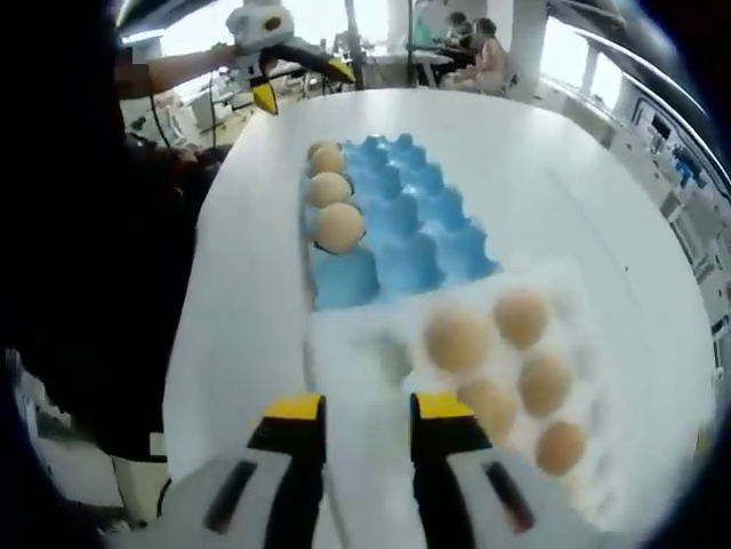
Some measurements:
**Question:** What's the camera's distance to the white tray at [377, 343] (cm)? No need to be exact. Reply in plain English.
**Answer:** From the lens, the white tray at [377, 343] is about 14 cm away.

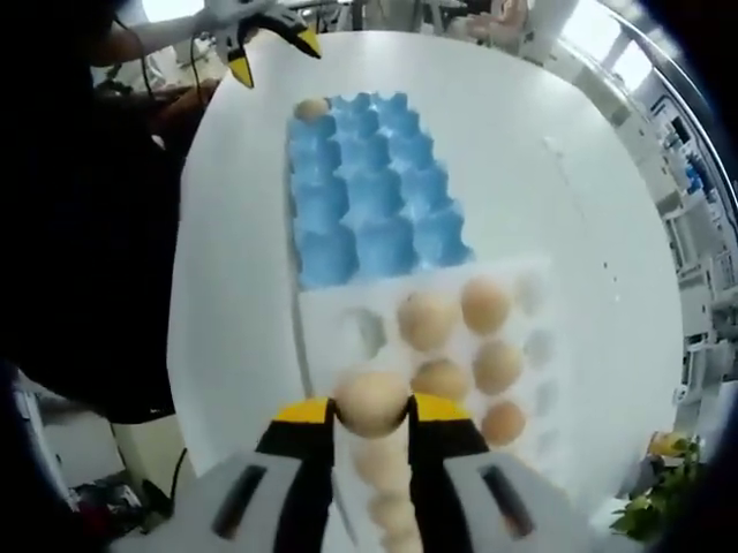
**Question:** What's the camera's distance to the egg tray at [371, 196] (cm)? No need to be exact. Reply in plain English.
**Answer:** From the lens, the egg tray at [371, 196] is about 21 cm away.

